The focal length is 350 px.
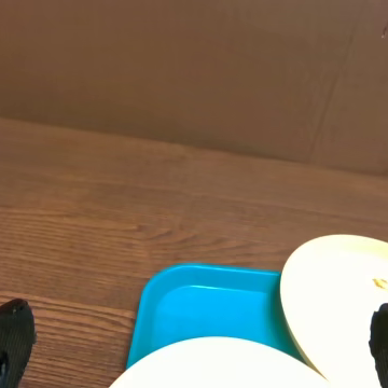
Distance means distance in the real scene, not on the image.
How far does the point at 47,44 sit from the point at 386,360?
62.4 centimetres

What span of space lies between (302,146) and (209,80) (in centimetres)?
19.3

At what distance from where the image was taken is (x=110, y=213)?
1.360ft

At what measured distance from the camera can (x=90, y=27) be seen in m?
0.543

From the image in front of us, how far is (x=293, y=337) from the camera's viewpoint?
0.820ft

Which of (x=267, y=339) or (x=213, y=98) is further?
(x=213, y=98)

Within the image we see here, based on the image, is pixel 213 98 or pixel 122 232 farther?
pixel 213 98

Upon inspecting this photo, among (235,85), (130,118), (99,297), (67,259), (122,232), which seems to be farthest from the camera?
(130,118)

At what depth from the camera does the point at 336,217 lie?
1.533ft

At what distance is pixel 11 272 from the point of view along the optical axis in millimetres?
318

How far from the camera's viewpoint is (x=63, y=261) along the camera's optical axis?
1.110ft

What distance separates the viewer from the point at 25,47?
574mm

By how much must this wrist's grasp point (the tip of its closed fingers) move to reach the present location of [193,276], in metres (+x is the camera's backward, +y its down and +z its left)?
(-0.232, 0.043, 0.002)

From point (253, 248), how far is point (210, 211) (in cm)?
7.9

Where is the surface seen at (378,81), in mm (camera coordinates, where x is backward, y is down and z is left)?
(-526, -173, -284)

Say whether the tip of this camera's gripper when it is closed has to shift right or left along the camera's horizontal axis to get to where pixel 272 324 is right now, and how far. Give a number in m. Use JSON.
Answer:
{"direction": "right", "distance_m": 0.066}

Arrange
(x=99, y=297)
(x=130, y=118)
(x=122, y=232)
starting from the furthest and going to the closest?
(x=130, y=118) > (x=122, y=232) > (x=99, y=297)

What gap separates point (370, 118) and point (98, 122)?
18.10 inches

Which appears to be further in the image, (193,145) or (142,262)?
(193,145)

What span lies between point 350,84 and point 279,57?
119 mm

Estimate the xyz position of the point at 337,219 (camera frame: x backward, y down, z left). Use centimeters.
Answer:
(-46.2, 3.4, -19.3)

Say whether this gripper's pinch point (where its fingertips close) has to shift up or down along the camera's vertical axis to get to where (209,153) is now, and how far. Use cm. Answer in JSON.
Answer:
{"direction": "up", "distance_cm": 10.3}

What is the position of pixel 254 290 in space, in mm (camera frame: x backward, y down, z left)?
(-330, 91, -58)

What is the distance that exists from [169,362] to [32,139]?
46.8 cm

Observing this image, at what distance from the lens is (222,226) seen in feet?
1.368

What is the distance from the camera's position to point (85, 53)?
0.565 m

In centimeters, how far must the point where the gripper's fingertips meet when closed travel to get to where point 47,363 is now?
20.6
